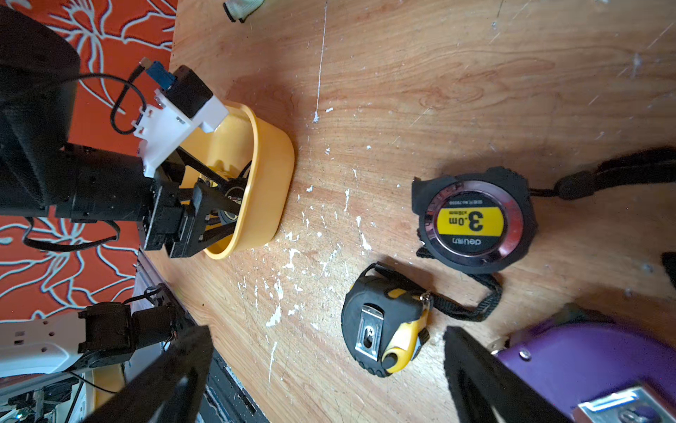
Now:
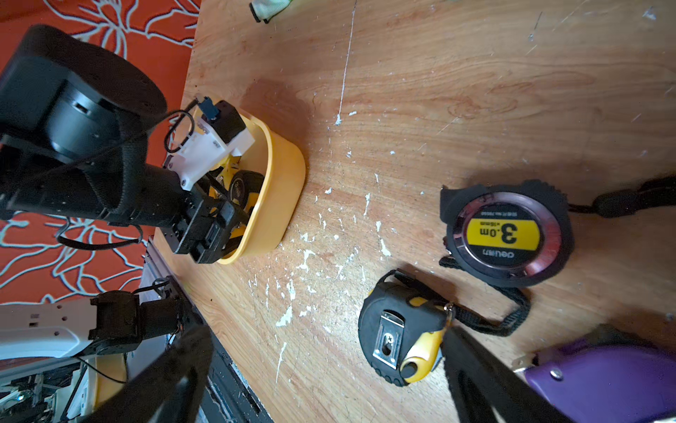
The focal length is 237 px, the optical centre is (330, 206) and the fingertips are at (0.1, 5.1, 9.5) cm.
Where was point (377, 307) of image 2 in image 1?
[358, 301]
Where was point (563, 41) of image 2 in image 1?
[524, 28]
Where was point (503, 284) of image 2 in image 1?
[474, 271]
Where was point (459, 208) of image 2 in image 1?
[429, 199]
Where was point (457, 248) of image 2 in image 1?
[429, 239]
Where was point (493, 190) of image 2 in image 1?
[460, 179]
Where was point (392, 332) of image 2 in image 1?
[372, 325]
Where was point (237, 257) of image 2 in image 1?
[226, 255]
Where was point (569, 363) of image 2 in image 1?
[535, 343]
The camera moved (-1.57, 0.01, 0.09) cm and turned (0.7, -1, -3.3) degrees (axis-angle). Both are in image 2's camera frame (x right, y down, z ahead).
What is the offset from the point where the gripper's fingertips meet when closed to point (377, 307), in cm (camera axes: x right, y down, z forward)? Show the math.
Same point in image 1: (358, 301)
Lens distortion: small
With the camera's turn undone = (358, 301) rotated by (-0.7, 1, 3.3) degrees = (357, 306)
Shift in x = 357 − 377 = -20 px
Pixels from centre = 357 − 330 = 27 px
Depth = (focal length × move right − pixels from centre × move ahead) / shift = (237 × (-1.57) − 27 × 0.09) / (-20) = (-372.09 − 2.43) / (-20) = -374.52 / (-20) = 18.7 cm
Right of the camera ≈ 3.7 cm
Down from the camera ≈ 7.5 cm
Offset = (right, down, depth) − fingertips = (3.7, 7.5, 18.7) − (0.1, 5.1, 9.5) = (3.6, 2.4, 9.2) cm
Between the fingers? no
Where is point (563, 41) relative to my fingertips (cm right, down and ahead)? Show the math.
Same point in image 1: (524, 28)
Lens distortion: small
With the camera's turn undone = (524, 28) rotated by (-0.7, 1, 3.3) degrees = (539, 41)
Shift in x = 539 − 563 = -24 px
Pixels from centre = 539 − 330 = 209 px
Depth = (focal length × move right − pixels from centre × move ahead) / shift = (237 × (-1.57) − 209 × 0.09) / (-24) = (-372.09 − 18.81) / (-24) = -390.9 / (-24) = 16.3 cm
Right of the camera ≈ 16.1 cm
Down from the camera ≈ -10.6 cm
Offset = (right, down, depth) − fingertips = (16.1, -10.6, 16.3) − (0.1, 5.1, 9.5) = (16.0, -15.7, 6.8) cm
Between the fingers? no
